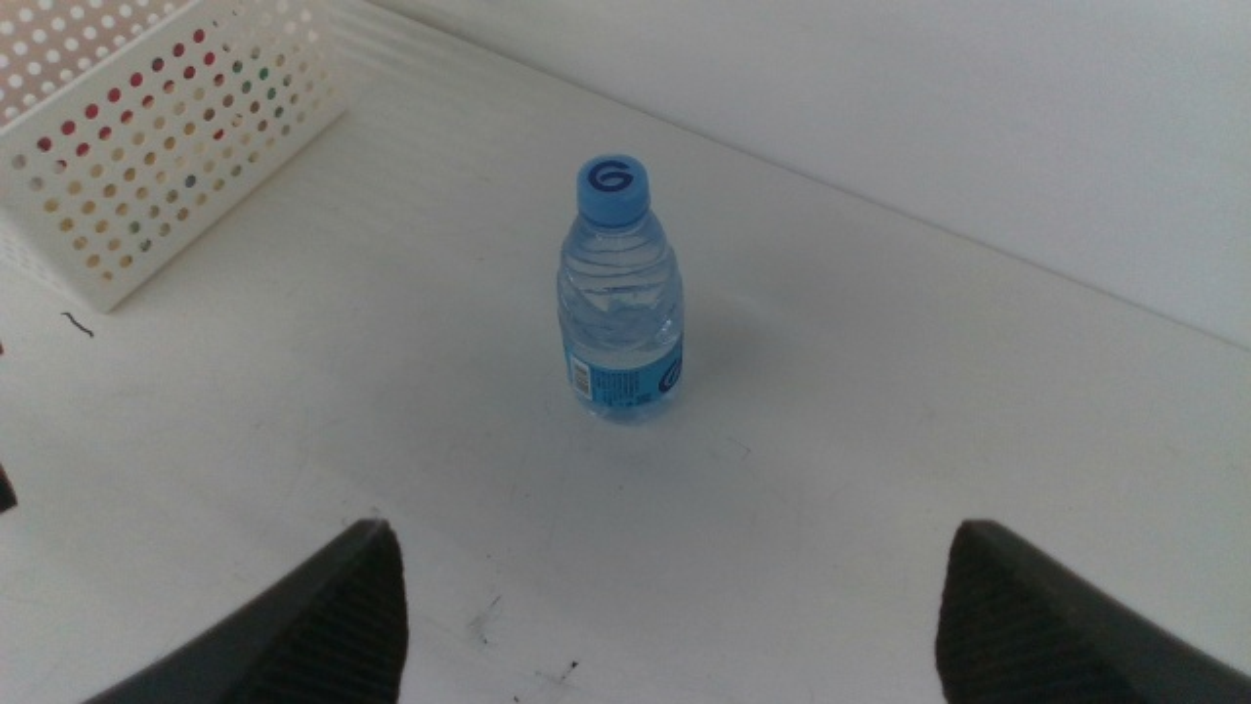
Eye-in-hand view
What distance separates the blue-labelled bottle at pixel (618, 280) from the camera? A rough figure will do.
40 centimeters.
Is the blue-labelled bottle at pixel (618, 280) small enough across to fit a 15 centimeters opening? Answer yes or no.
Yes.
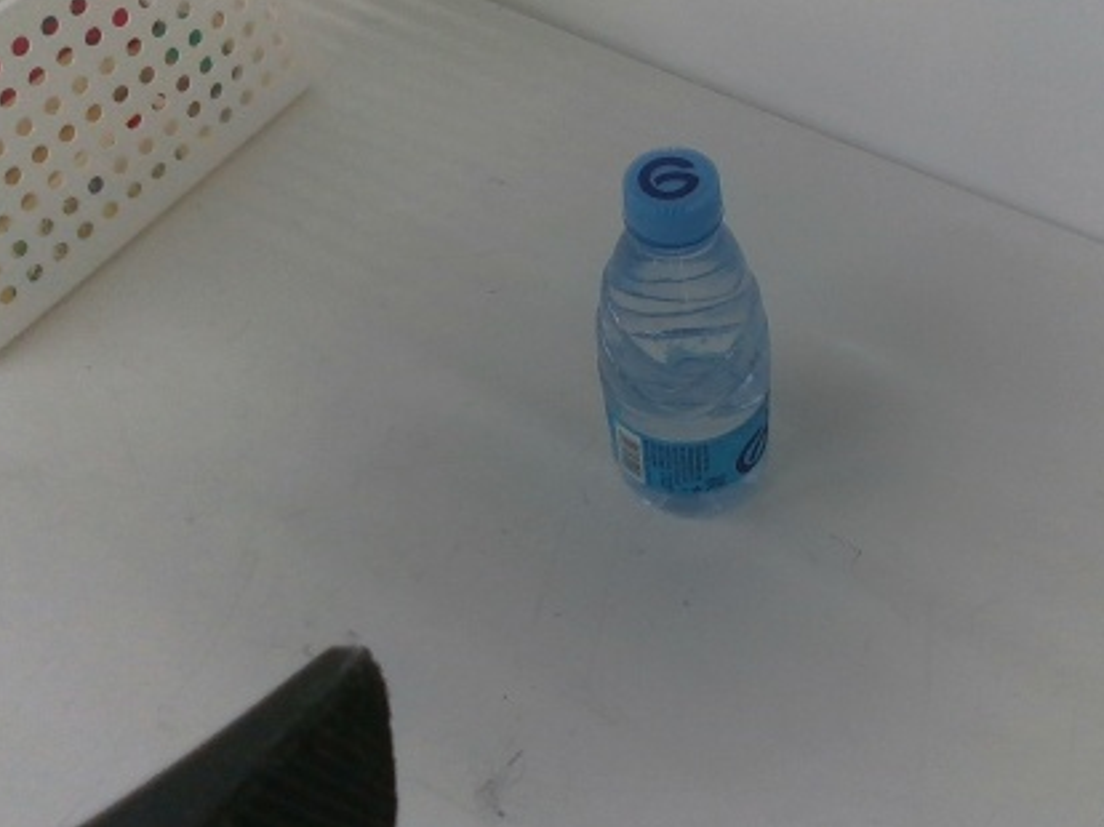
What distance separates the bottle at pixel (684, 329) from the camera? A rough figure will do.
41 centimeters.
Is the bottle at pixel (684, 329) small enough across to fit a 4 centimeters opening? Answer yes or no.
No.
